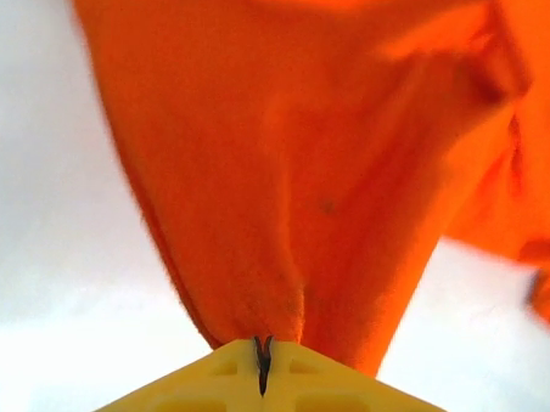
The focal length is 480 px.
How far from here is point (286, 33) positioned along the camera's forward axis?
0.241 metres

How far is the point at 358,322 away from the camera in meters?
0.245

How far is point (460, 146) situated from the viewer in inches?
10.91

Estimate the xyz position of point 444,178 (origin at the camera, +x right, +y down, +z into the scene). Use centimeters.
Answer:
(9.5, -1.6, 27.1)

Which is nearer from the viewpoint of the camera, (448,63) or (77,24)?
(77,24)

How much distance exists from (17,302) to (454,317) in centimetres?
28.5

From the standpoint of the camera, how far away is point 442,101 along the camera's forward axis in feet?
0.931

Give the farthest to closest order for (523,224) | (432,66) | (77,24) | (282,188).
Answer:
(523,224), (432,66), (282,188), (77,24)

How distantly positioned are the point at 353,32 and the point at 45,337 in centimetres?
22.3

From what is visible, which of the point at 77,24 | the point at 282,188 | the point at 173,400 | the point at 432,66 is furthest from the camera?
the point at 432,66

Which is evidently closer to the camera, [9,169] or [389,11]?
[9,169]

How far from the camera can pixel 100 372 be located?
0.246 m

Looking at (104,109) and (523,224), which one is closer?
(104,109)

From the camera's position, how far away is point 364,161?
10.60 inches

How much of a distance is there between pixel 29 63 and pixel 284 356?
7.12 inches

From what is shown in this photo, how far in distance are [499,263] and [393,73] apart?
178 millimetres

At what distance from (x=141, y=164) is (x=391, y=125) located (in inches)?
5.68

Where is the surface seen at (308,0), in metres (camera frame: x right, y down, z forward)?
(0.017, -0.107, 0.245)

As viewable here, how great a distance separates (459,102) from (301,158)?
0.108 meters

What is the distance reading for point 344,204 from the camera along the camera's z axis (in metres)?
0.266

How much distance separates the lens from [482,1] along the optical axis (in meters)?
0.282

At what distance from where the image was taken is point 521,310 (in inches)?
15.16

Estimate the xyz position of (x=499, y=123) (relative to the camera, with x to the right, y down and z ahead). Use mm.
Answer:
(138, -51, 296)
